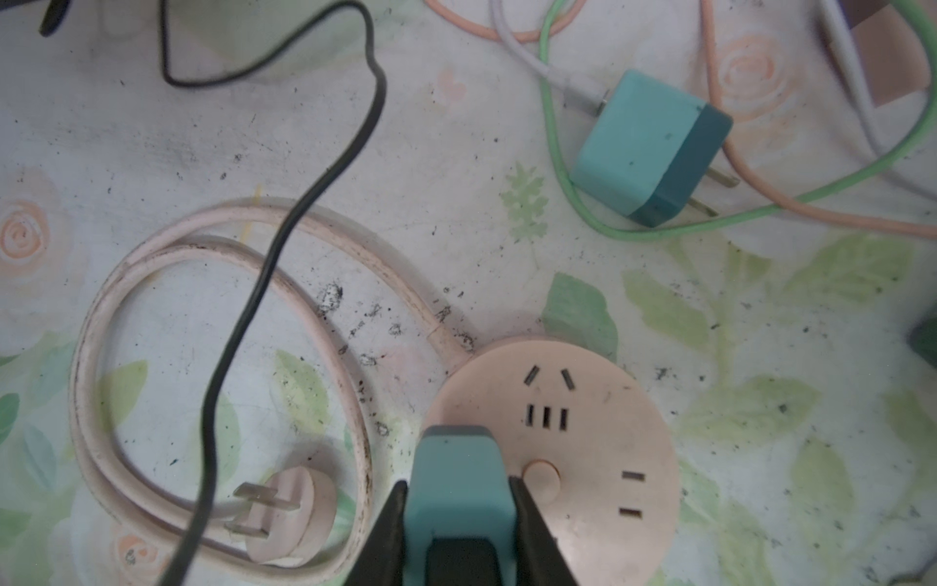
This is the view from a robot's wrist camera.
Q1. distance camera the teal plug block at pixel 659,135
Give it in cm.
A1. I'd say 12.4 centimetres.

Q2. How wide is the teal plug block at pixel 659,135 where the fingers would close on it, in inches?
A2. My estimate is 1.7 inches.

